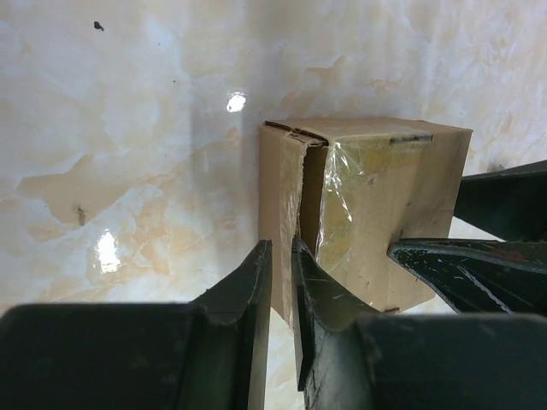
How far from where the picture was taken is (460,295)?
0.17 meters

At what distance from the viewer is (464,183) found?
204mm

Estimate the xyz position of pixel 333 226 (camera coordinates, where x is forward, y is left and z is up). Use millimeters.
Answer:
(156, -26, -10)

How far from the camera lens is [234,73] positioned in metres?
0.17

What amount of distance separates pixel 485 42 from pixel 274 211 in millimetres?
223

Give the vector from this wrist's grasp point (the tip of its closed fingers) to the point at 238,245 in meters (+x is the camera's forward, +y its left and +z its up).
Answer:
(0.054, 0.025, -0.005)

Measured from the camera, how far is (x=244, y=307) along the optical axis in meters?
0.07

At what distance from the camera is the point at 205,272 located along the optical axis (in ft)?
0.65

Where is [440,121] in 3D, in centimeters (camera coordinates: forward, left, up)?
(26.0, -12.8, 6.6)

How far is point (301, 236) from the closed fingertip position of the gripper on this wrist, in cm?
1.4

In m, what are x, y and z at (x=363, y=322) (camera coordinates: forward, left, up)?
(0.033, -0.009, -0.012)

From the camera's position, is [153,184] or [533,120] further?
[533,120]

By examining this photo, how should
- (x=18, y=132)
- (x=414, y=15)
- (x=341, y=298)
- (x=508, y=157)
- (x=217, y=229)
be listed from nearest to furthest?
(x=341, y=298)
(x=18, y=132)
(x=217, y=229)
(x=414, y=15)
(x=508, y=157)

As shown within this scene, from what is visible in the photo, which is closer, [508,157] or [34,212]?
[34,212]

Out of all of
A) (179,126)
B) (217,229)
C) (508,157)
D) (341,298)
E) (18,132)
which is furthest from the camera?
(508,157)

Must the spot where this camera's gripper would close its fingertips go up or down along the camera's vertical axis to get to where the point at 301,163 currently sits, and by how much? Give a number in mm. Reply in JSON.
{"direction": "up", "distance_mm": 36}

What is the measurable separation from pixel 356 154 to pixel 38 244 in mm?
149

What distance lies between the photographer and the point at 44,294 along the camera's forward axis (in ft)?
0.52

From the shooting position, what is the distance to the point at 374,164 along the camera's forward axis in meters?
0.16

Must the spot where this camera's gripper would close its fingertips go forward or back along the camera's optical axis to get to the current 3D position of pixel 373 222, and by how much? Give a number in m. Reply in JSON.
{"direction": "forward", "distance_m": 0.021}

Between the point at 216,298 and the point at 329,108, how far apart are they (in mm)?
154

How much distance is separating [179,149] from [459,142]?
15.1 cm

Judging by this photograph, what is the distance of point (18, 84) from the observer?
0.13 m

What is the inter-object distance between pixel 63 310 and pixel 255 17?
0.552 feet

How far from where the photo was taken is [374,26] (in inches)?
7.95

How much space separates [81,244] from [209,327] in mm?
145

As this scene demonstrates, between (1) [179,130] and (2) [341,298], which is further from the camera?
(1) [179,130]
